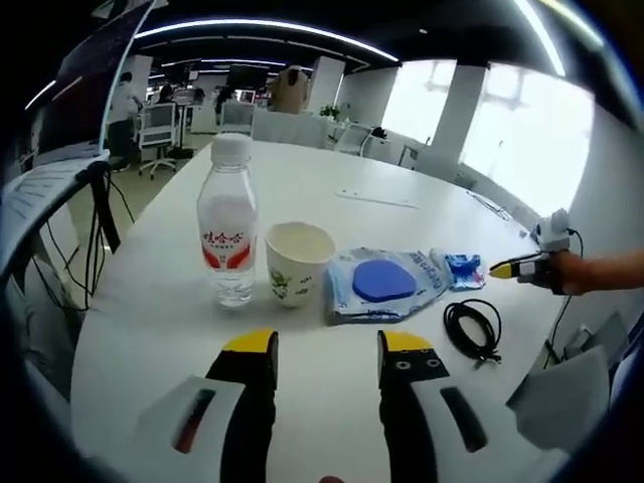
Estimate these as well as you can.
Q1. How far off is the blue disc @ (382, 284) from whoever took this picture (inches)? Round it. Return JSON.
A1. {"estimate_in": 12}

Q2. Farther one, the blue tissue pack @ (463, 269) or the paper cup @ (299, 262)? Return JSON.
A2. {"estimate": "blue tissue pack"}

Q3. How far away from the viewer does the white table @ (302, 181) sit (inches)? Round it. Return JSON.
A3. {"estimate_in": 23}

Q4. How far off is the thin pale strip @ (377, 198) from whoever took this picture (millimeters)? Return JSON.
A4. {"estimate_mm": 616}

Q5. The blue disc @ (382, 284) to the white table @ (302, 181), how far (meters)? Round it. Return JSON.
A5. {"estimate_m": 0.39}

